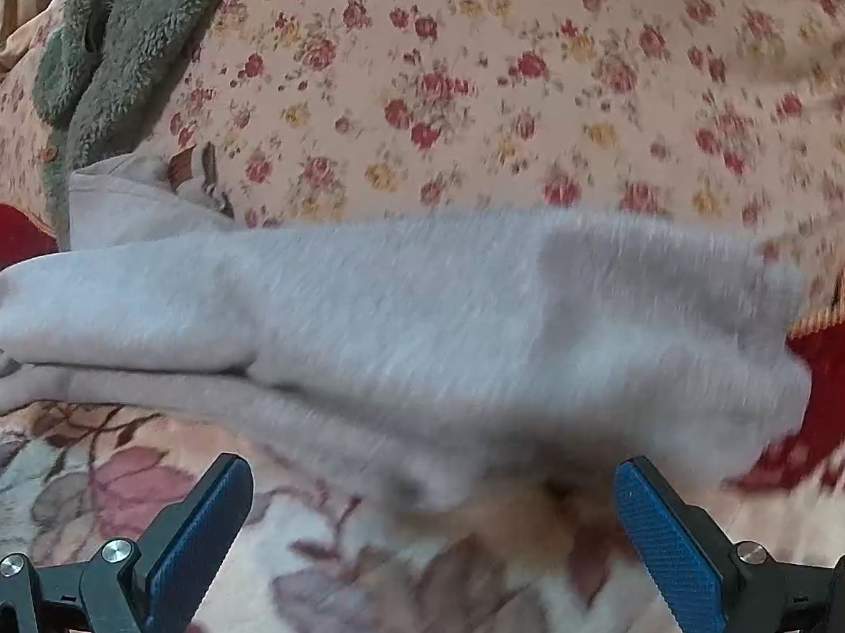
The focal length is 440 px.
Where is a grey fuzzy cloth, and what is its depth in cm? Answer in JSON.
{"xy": [421, 362], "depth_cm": 19.7}
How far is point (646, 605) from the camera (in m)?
0.167
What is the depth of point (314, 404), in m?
0.223
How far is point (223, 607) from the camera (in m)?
0.169
